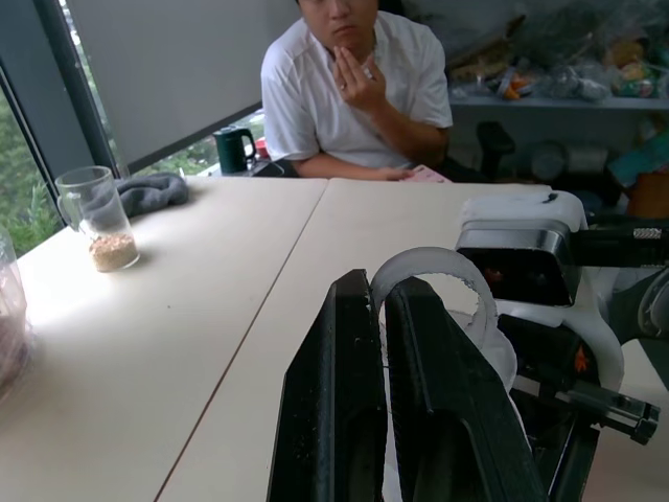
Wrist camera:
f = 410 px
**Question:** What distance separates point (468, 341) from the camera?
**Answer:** 0.072 metres

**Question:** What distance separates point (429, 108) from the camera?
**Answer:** 0.956 metres

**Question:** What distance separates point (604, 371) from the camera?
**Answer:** 0.170 metres

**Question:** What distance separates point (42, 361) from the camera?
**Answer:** 0.393 metres

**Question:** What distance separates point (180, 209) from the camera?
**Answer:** 0.673 metres

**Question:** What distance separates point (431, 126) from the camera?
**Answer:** 0.971 metres

